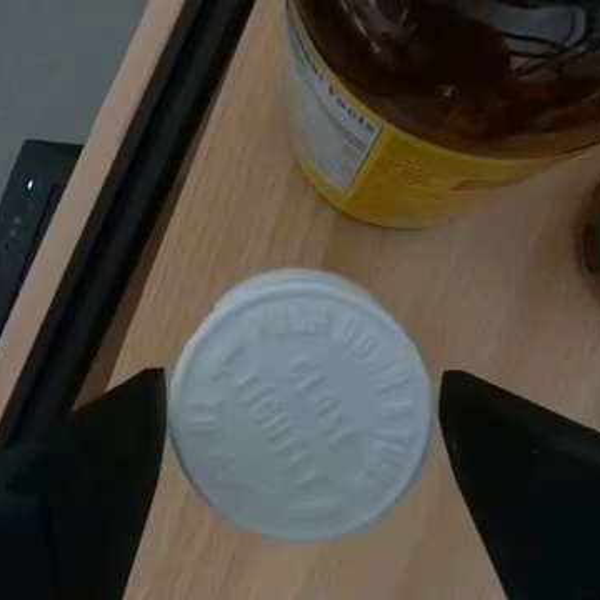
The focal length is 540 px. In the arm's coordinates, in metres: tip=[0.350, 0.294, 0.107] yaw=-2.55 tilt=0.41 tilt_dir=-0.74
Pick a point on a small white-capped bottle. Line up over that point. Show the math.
Small white-capped bottle: pixel (299, 400)
Going straight down, the gripper lands at: (315, 399)
Offset right in the image ≈ -0.002 m
Offset up in the image ≈ 0.003 m
Image right, in the arm's axes = (cos(yaw), sin(yaw)) = (cos(-2.55), sin(-2.55)) = (-0.830, -0.558)
Image up, in the arm's axes = (-sin(yaw), cos(yaw)) = (0.558, -0.830)
Move = offset right * image right + offset up * image up = -0.002 * (-0.830, -0.558) + 0.003 * (0.558, -0.830) = (0.003, -0.001) m
Goal = tip + move = (0.350, 0.294) + (0.003, -0.001) = (0.353, 0.293) m
Distance to move = sqrt(0.003^2 + (-0.001)^2) = 0.003 m
Already lined up (within 0.02 m)? 0.003 < 0.02, so yes
